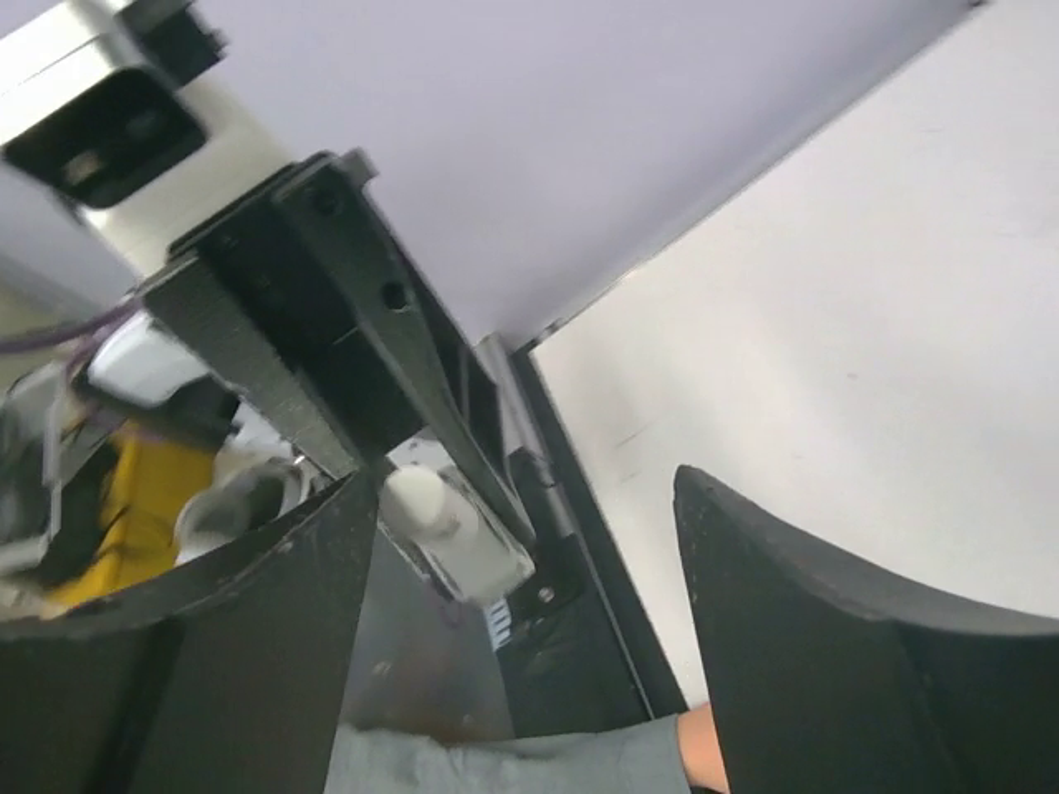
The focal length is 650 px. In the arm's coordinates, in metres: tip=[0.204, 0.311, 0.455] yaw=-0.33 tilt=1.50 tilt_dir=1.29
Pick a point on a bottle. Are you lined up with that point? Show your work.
Bottle: pixel (472, 546)
Where the gripper would land, going straight down: (875, 724)
Error right in the picture ≈ -0.024 m
Error up in the picture ≈ -0.006 m, ignoring height (the point only appears above the landing spot because of the viewpoint)
Picture right, in the arm's axes = (cos(yaw), sin(yaw)) = (cos(-0.33), sin(-0.33)) = (0.946, -0.324)
Picture up, in the arm's axes = (-sin(yaw), cos(yaw)) = (0.324, 0.946)
Move = error right × picture right + error up × picture up = -0.024 × (0.946, -0.324) + (-0.006) × (0.324, 0.946) = (-0.025, 0.002) m
Target = tip + move = (0.204, 0.311) + (-0.025, 0.002) = (0.179, 0.313) m
Distance to move = √((-0.025)² + 0.002²) = 0.025 m
Lined up (within 0.02 m)? 0.025 ≥ 0.02, so no
